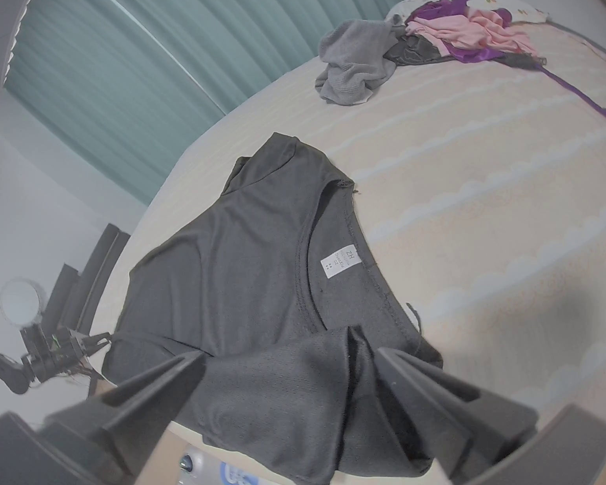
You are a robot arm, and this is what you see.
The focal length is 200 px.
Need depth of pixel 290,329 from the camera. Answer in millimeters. 154 millimeters
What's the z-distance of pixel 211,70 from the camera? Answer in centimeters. 111.6 centimeters
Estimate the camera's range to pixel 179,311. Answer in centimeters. 24.7 centimeters
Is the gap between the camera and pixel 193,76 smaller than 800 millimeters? Nope
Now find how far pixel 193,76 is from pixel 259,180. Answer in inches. 61.9 inches
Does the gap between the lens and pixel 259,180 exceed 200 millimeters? Yep
